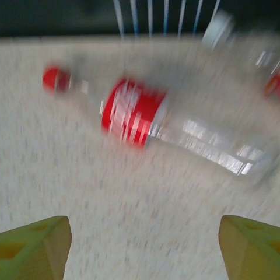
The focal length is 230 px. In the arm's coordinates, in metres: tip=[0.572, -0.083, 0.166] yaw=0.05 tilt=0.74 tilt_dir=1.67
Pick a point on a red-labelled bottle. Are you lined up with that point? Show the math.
Red-labelled bottle: pixel (146, 120)
Where the gripper would land if lowered straight down: (150, 215)
Gap right in the image ~ -0.001 m
Gap up in the image ~ 0.079 m
Image right, in the arm's axes = (cos(yaw), sin(yaw)) = (cos(0.05), sin(0.05)) = (0.999, 0.050)
Image up, in the arm's axes = (-sin(yaw), cos(yaw)) = (-0.050, 0.999)
Move = gap right * image right + gap up * image up = -0.001 * (0.999, 0.050) + 0.079 * (-0.050, 0.999) = (-0.005, 0.079) m
New position = tip + move = (0.572, -0.083) + (-0.005, 0.079) = (0.567, -0.004) m
Length of the move = sqrt((-0.005)**2 + 0.079**2) = 0.079 m
Lined up (within 0.02 m)? 0.079 >= 0.02, so no
